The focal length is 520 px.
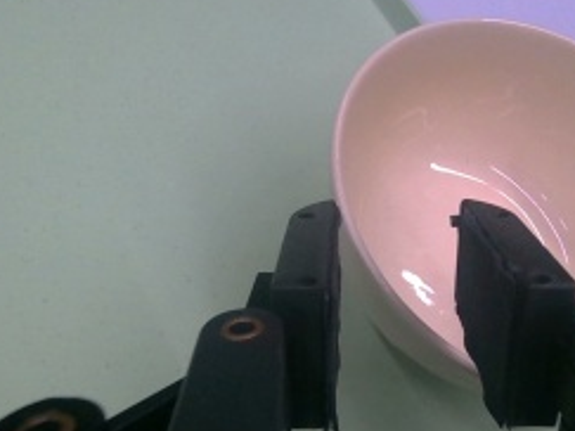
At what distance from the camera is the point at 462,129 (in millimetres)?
186

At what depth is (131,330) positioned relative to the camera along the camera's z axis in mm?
170

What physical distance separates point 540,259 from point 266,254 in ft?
0.40

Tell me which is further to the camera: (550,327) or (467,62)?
(467,62)

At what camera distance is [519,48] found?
16.4 cm

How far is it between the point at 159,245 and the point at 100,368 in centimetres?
4.3

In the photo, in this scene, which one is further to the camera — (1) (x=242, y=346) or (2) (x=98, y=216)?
(2) (x=98, y=216)

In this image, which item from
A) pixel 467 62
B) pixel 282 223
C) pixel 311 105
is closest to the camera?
pixel 467 62

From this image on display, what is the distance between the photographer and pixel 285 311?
0.07 meters

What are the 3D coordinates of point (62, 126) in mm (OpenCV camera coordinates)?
(-82, -33, 202)

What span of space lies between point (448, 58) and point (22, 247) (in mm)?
153

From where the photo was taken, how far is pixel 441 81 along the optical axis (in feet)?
0.56

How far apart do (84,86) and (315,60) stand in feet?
0.31

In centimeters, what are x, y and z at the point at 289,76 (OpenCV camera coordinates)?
(0.2, -6.0, 22.5)

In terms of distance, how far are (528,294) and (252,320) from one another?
38 mm

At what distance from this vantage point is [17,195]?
0.19 m

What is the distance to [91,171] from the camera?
0.638ft

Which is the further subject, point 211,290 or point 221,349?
point 211,290

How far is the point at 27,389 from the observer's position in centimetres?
16.0

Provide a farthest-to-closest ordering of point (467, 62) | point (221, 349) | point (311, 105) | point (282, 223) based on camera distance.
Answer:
point (311, 105)
point (282, 223)
point (467, 62)
point (221, 349)

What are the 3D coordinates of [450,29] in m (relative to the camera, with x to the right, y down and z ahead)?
(0.052, -0.059, 0.157)

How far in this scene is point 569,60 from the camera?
162mm
